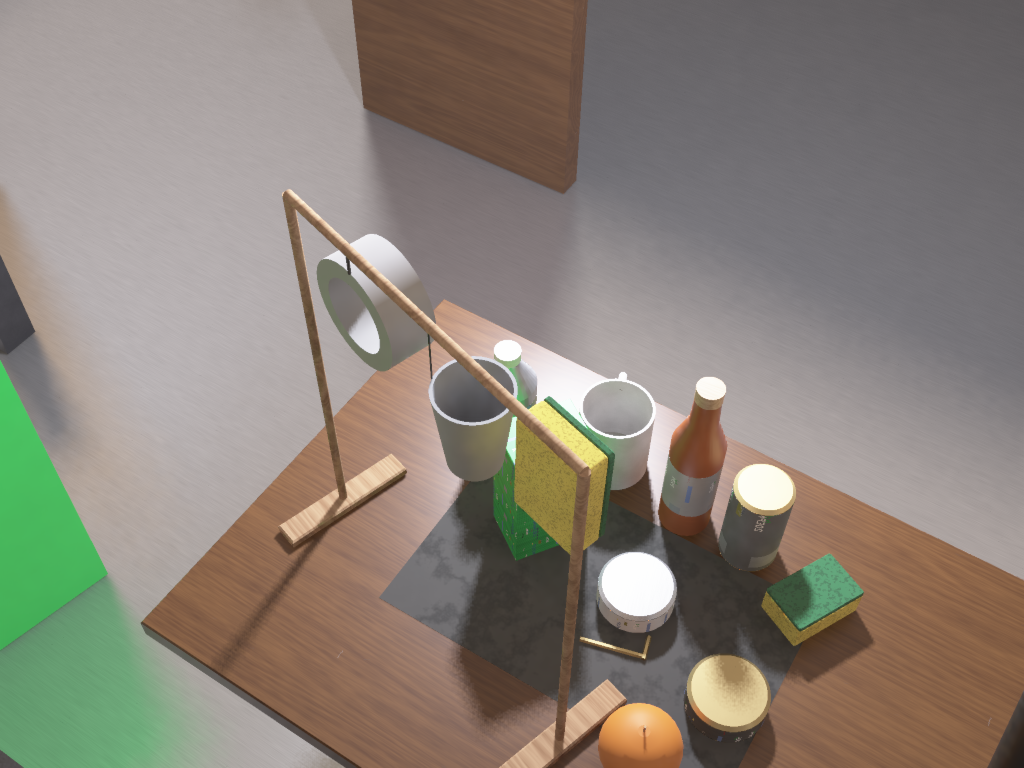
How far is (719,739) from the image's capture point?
46.86 inches

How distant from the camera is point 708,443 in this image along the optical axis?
123.2cm

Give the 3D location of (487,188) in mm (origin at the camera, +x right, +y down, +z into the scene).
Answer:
(-61, -490, 2963)

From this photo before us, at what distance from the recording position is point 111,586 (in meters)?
2.241

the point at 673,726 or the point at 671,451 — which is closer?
the point at 673,726

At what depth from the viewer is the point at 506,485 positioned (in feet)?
4.133

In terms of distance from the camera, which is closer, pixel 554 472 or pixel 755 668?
pixel 554 472

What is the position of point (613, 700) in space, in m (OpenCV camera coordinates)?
(0.104, 0.325, 1.213)

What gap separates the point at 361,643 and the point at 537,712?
0.665 ft

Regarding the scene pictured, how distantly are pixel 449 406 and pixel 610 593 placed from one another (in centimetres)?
36.7

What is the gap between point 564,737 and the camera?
3.896 feet

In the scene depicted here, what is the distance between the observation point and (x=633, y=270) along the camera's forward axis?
2.784 metres

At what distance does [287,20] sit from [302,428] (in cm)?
149.2

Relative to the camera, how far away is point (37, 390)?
2.542 metres

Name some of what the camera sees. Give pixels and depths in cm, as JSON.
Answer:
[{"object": "sponge", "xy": [557, 479], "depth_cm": 87.1}, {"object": "hex key", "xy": [619, 649], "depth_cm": 125.7}]

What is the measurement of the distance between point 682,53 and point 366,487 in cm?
231.0

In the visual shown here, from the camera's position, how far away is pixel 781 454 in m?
2.447
